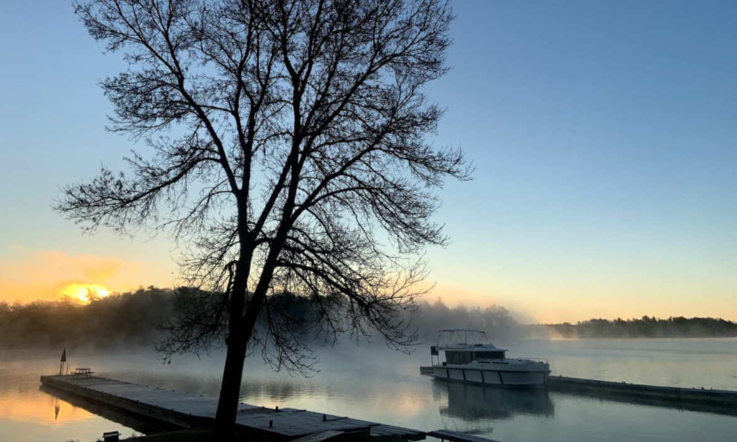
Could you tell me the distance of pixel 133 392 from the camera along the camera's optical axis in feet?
92.0

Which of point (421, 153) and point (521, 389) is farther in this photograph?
point (521, 389)

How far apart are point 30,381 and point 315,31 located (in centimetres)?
4474

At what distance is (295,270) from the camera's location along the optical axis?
11.3 m

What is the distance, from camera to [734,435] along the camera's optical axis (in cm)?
2634

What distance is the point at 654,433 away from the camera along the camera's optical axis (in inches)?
1051

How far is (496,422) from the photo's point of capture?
29.7 m

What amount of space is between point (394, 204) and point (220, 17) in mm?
6188

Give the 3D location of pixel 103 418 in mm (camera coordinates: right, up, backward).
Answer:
(-13017, -9699, -24278)

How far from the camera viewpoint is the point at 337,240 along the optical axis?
11.3m

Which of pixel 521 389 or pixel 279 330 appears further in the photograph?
pixel 521 389

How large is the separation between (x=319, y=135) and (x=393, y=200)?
2357mm

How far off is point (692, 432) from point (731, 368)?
184 ft

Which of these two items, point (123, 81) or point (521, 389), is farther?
point (521, 389)

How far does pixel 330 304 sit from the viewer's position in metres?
11.4

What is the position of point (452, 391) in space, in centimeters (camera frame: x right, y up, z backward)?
(743, -1513, -4421)

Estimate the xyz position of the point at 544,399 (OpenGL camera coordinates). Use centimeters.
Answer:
(1364, -1380, -3871)

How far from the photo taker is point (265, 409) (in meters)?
20.0

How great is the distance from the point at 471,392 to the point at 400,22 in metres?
37.9

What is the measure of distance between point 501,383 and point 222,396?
125 feet

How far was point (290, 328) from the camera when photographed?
39.2 ft
